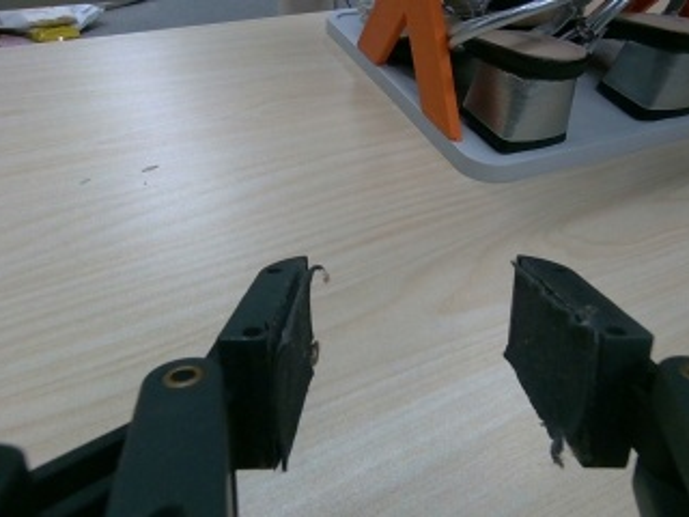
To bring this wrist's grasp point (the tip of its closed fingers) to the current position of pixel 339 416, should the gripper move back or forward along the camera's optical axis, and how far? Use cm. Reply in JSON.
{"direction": "forward", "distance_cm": 5.3}

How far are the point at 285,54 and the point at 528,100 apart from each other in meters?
0.211

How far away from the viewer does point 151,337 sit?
18.9 cm

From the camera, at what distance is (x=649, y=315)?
19.8 centimetres

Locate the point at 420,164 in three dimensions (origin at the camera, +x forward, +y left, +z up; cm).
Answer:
(27.4, -4.5, 5.5)

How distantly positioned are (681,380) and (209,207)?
0.724ft

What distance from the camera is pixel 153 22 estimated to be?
208.3 cm

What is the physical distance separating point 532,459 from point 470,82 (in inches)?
8.26

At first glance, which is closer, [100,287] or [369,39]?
[100,287]

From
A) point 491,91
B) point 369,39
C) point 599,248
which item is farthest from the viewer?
point 369,39

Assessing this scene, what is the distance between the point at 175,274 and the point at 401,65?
0.228m

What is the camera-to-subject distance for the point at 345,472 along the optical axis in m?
0.153

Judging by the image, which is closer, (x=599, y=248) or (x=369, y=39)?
(x=599, y=248)

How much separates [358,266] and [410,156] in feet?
0.316

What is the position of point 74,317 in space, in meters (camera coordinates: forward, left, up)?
(0.195, 0.109, -0.024)

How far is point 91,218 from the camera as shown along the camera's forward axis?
0.237m

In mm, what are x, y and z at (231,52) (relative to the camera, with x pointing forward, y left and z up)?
(376, 89, 163)

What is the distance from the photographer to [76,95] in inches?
12.70

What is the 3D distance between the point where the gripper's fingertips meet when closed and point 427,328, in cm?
8.5

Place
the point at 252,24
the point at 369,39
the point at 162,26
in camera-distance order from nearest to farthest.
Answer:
the point at 369,39 < the point at 252,24 < the point at 162,26

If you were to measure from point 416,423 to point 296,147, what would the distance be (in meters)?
0.182

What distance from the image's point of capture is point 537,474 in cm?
15.2

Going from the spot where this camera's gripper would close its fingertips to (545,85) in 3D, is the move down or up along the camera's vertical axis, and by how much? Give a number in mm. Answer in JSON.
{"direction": "up", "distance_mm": 99}

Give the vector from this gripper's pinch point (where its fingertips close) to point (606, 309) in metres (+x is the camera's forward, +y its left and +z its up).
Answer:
(-0.037, -0.027, -0.001)

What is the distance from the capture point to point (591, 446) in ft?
0.234

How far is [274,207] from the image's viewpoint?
24.5 cm
